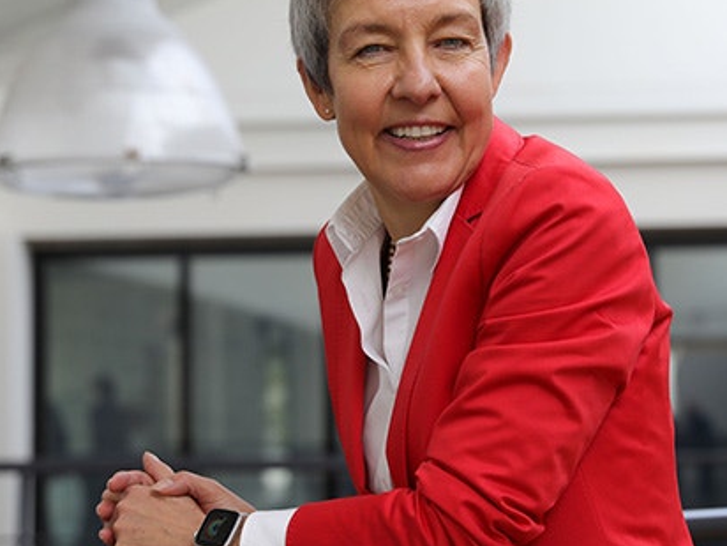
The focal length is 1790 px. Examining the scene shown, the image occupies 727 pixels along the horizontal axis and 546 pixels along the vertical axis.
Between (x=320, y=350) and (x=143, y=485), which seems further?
(x=320, y=350)

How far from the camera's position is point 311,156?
642cm

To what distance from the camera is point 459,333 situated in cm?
92

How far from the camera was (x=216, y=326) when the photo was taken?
6.76 meters

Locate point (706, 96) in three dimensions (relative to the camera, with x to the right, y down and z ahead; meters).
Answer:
(1.20, -0.62, 6.22)

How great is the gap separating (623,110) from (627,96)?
6cm

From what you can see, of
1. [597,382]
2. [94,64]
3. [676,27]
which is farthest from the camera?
[676,27]

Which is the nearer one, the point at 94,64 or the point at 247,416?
the point at 94,64

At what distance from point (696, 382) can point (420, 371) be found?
575 cm

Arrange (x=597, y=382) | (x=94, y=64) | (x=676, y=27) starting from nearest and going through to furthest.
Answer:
1. (x=597, y=382)
2. (x=94, y=64)
3. (x=676, y=27)

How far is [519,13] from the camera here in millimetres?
6116

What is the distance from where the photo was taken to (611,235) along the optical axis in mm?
893

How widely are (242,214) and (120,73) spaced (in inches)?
120

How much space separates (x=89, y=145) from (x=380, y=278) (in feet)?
7.90

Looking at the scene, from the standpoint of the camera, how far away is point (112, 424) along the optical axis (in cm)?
679

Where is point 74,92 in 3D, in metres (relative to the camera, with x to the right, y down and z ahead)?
(-0.55, -0.34, 3.41)

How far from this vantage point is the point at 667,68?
6.22 m

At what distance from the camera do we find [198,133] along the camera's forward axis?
11.3 feet

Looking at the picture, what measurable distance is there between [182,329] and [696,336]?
192 cm

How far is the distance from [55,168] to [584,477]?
269cm

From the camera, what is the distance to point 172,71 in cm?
349

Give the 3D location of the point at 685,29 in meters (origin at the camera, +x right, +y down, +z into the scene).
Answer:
(1.13, -0.85, 6.20)
